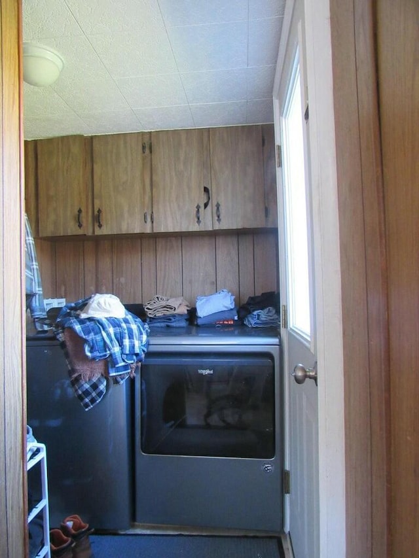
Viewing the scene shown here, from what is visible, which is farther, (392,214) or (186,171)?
(186,171)

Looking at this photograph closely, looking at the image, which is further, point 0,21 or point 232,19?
point 232,19

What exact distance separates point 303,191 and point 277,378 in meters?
0.81

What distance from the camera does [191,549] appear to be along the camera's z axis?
1.28 metres

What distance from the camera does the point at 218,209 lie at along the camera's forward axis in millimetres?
1734

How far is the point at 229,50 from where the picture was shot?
1199 mm

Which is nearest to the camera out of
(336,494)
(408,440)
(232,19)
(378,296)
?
(408,440)

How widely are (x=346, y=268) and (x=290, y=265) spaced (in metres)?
0.72

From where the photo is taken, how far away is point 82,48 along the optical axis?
117 cm

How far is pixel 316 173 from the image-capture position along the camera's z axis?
23.3 inches

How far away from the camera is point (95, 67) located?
127cm

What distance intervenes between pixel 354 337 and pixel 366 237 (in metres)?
0.17

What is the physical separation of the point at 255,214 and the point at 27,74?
4.08 feet

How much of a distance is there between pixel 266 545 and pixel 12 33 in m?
2.00

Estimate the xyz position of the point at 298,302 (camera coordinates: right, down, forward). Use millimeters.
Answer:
(367, 97, 1211)

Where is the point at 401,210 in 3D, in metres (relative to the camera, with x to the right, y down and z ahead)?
(0.25, -0.09, 0.38)

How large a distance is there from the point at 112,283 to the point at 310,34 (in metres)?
1.75

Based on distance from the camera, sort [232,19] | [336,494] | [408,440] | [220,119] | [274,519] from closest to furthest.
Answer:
[408,440] < [336,494] < [232,19] < [274,519] < [220,119]

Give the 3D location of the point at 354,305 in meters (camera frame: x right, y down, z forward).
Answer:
(0.25, 0.05, 0.50)

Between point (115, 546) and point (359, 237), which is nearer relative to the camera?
point (359, 237)

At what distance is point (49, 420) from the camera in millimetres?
1359

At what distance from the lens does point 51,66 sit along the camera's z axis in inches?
48.0

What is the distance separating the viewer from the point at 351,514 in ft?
1.68
